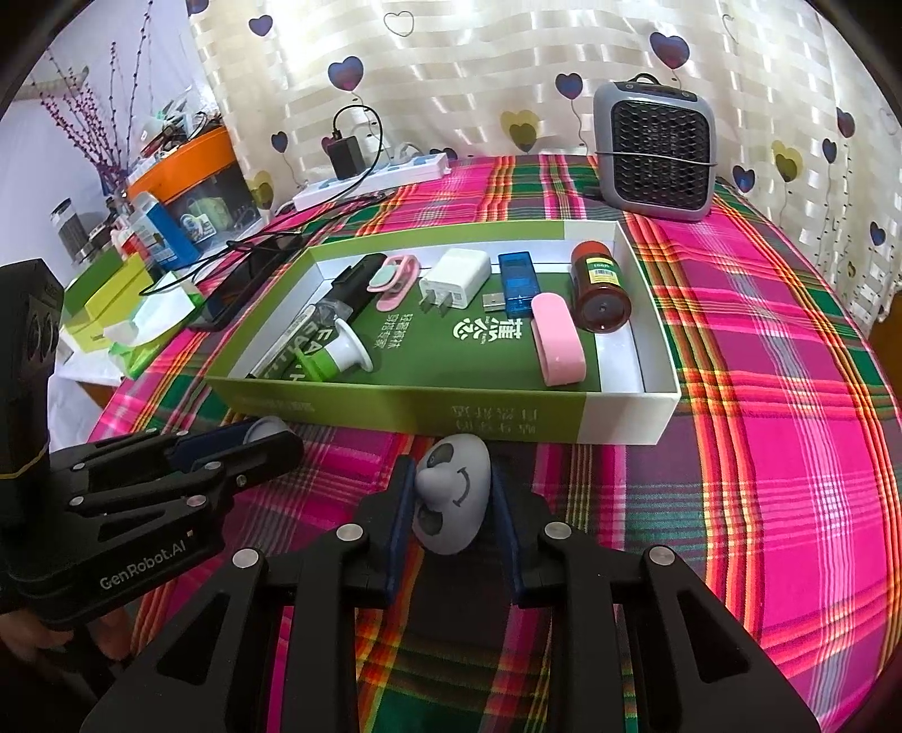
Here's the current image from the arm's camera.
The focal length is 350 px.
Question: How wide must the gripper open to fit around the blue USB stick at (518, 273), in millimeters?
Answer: 20 millimeters

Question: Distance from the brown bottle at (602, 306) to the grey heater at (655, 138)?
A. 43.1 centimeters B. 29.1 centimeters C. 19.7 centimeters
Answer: C

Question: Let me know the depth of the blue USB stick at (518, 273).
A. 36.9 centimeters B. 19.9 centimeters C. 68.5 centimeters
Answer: B

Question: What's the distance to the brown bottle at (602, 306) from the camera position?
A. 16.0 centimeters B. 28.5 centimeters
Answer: A

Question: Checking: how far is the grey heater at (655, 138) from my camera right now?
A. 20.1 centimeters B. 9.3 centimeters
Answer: A

